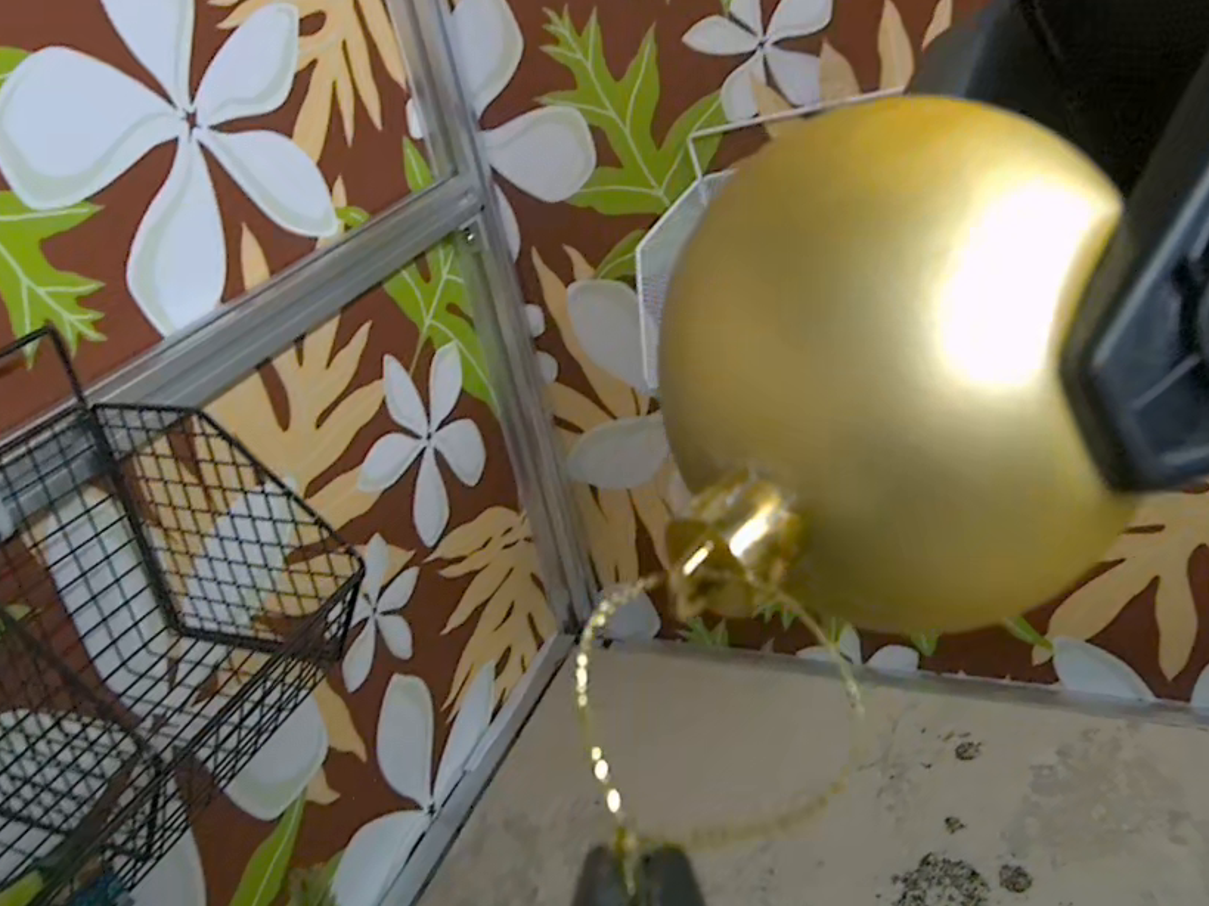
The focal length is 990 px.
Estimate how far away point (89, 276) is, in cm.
51.2
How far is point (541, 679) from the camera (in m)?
0.87
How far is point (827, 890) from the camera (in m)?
0.62
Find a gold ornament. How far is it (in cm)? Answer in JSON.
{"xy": [890, 256], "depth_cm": 9.6}
